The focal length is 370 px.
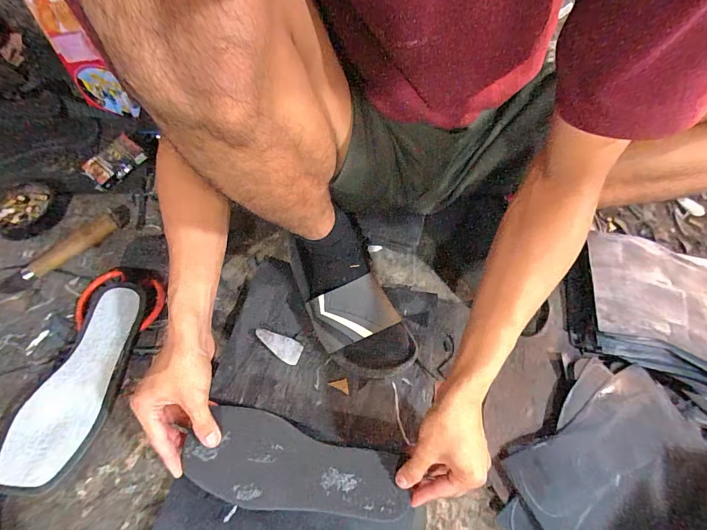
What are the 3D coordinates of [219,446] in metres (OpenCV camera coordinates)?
(-0.149, 0.202, 0.407)

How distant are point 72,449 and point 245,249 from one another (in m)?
0.33

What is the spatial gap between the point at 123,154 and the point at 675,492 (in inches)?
36.77

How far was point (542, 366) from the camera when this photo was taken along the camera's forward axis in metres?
0.52

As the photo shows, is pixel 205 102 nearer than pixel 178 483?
Yes

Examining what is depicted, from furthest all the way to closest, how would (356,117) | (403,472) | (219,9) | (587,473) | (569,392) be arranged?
(569,392), (587,473), (403,472), (356,117), (219,9)

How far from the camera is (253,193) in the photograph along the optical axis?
274 millimetres

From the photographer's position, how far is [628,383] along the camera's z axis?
50.9 cm

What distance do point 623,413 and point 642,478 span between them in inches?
2.90

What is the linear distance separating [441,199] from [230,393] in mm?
389

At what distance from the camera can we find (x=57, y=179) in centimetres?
61.3

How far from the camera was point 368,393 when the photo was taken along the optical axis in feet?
1.58

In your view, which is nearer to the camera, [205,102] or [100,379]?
[205,102]

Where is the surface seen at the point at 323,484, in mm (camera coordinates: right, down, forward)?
(-32, 238, 398)

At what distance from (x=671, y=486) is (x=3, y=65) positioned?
1326 millimetres

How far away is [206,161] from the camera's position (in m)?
0.23

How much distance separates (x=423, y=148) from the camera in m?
0.43

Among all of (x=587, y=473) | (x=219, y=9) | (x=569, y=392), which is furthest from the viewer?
(x=569, y=392)

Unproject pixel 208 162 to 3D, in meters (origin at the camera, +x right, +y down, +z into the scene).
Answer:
(-0.093, -0.065, 0.235)

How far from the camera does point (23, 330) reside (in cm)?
50.2

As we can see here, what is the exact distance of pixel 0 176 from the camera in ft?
2.19

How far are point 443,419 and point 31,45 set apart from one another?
1.08 m
